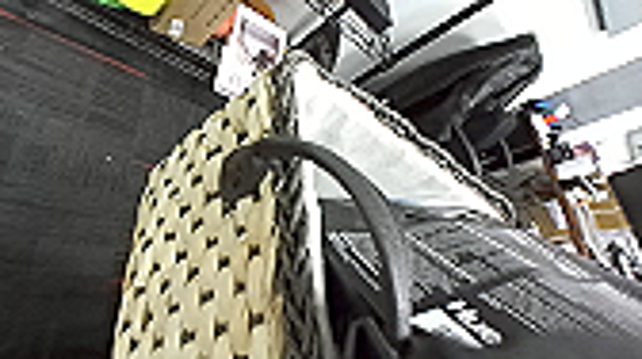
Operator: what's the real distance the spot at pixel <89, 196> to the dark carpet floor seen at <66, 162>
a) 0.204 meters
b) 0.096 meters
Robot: b) 0.096 meters
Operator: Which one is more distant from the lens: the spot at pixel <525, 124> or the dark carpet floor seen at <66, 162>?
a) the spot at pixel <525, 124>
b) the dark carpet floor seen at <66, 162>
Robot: a) the spot at pixel <525, 124>
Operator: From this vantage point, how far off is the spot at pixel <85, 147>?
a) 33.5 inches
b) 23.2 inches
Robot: a) 33.5 inches
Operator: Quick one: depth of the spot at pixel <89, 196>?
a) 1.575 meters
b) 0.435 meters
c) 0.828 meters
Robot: c) 0.828 meters
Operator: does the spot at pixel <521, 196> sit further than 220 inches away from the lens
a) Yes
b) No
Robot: b) No
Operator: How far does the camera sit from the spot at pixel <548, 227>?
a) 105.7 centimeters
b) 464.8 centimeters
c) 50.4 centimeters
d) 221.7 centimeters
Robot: d) 221.7 centimeters
